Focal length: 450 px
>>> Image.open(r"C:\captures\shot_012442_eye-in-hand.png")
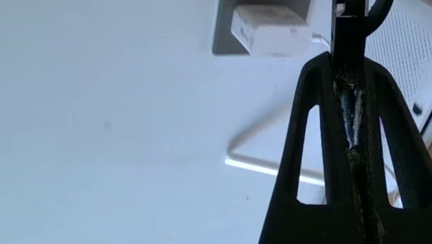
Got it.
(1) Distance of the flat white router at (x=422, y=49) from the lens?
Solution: About 35.5cm
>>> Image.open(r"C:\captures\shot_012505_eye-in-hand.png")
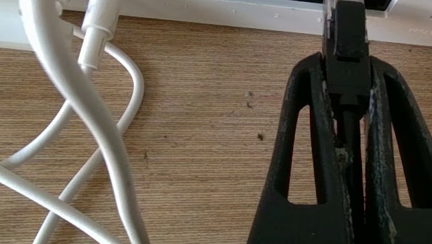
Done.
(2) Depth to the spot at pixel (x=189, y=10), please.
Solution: About 14.0cm
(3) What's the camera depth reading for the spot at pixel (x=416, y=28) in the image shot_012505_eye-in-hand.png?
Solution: About 13.1cm
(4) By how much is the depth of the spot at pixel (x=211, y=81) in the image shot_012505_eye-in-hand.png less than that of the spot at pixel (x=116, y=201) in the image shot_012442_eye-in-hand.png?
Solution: 32.4cm
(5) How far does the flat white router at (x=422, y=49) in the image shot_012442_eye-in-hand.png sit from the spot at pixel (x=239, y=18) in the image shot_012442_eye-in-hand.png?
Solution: About 15.7cm
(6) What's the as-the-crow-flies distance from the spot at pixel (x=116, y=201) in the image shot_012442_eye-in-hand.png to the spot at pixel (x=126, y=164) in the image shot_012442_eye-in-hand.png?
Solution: About 4.5cm
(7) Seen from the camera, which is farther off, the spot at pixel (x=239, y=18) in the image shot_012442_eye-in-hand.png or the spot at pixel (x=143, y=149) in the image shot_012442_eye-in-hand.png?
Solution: The spot at pixel (x=143, y=149) in the image shot_012442_eye-in-hand.png
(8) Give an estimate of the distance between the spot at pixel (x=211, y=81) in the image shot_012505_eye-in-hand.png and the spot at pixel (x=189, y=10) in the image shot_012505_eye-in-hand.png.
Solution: About 2.3cm
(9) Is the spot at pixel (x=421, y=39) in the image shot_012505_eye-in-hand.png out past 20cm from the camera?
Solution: Nope
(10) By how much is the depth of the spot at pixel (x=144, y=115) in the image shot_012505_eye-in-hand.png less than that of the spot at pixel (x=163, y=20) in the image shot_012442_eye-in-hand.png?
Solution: 22.6cm
